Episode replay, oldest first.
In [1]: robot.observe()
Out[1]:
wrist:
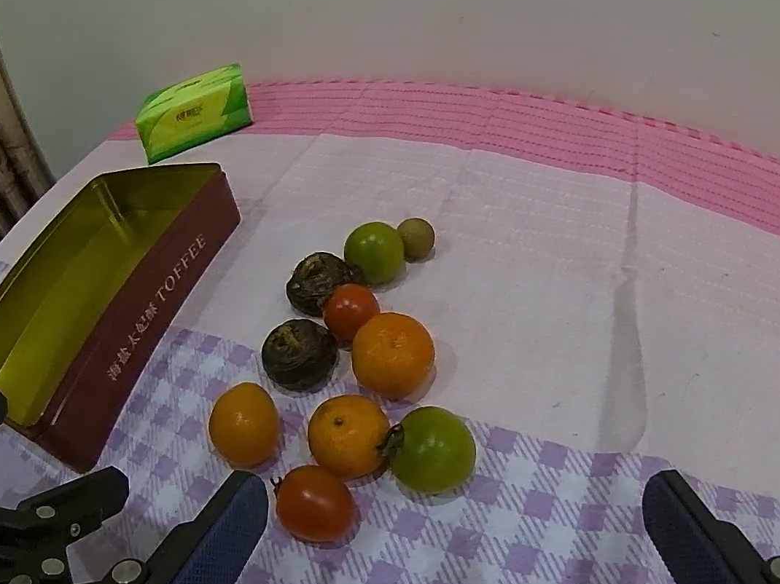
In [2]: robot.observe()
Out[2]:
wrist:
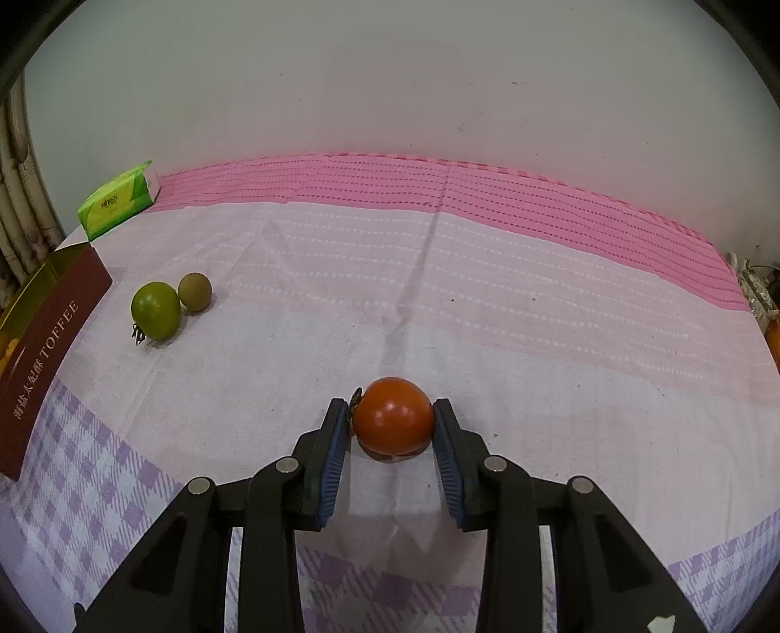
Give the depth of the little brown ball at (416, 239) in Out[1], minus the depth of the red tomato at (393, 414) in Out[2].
16.5 centimetres

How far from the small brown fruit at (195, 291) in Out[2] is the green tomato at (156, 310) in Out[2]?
about 2.9 centimetres

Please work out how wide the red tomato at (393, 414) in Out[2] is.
about 3.0 centimetres

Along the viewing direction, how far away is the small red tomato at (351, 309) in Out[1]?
about 22.6 centimetres

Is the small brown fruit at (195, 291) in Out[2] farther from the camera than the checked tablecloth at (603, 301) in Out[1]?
no

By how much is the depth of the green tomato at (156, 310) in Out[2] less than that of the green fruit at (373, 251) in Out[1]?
11.3 centimetres

